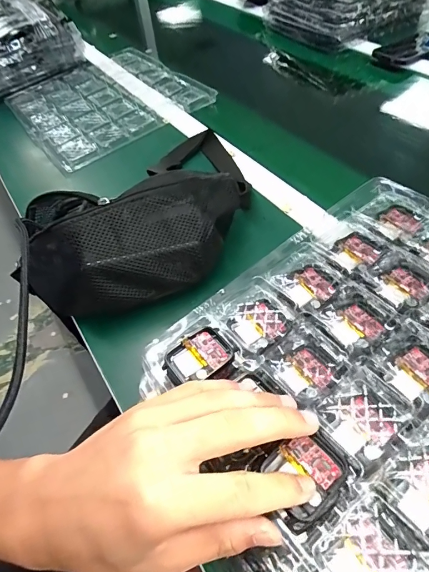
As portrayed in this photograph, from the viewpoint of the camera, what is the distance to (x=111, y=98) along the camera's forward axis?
0.747 metres

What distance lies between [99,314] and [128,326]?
1.36 inches

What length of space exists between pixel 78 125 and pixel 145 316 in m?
0.457

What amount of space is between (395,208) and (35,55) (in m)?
0.785

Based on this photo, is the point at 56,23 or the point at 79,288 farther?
the point at 56,23

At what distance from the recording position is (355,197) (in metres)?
0.368

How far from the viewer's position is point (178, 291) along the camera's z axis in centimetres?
43.2

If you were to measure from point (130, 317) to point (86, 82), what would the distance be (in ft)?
2.014

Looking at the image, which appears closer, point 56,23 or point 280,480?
point 280,480

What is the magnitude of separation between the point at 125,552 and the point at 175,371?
0.116m

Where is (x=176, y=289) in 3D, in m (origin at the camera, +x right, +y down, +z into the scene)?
(-0.042, 0.003, 0.430)

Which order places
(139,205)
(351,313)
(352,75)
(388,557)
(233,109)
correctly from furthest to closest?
(352,75) > (233,109) > (139,205) > (351,313) > (388,557)

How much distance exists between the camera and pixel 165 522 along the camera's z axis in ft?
0.574

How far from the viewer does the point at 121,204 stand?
0.403 metres

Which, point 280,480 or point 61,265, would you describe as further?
point 61,265

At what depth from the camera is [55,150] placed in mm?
669

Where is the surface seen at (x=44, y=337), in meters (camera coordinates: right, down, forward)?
(-0.575, 0.174, 1.290)

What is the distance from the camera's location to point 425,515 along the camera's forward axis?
21.4 centimetres

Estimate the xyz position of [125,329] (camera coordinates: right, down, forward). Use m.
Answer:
(-0.100, 0.049, 0.432)

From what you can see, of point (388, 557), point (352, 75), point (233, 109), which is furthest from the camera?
point (352, 75)

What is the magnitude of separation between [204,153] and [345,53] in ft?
1.510

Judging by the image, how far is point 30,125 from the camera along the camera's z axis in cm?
73.1

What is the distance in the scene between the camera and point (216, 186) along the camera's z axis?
45.9 centimetres
